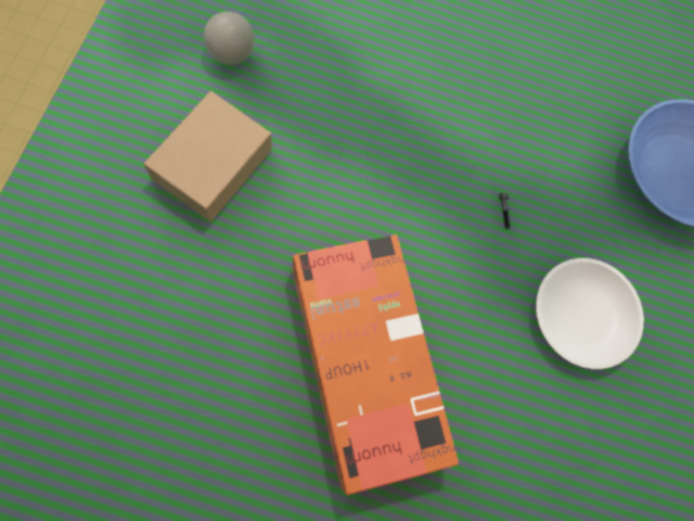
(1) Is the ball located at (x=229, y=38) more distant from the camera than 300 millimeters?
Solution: Yes
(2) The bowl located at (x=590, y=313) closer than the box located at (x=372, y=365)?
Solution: No
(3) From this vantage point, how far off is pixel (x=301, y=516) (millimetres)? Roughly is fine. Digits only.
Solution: 433
